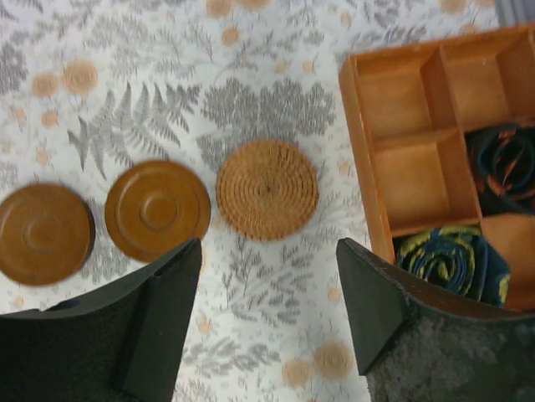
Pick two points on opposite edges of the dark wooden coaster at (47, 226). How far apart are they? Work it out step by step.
Real size: about 10.5 cm
Opposite edges: (47, 183), (47, 284)
Size in the image = 284 - 183 = 101 px
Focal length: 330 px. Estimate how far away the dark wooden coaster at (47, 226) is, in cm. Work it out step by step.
Distance from the camera = focal length * real size / size in the image = 330 * 10.5 / 101 = 34.3 cm
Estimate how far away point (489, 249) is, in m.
0.281
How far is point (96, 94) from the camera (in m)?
0.359
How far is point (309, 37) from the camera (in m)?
0.357
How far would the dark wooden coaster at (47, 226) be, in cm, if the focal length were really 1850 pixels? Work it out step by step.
Distance from the camera = focal length * real size / size in the image = 1850 * 10.5 / 101 = 192.3 cm
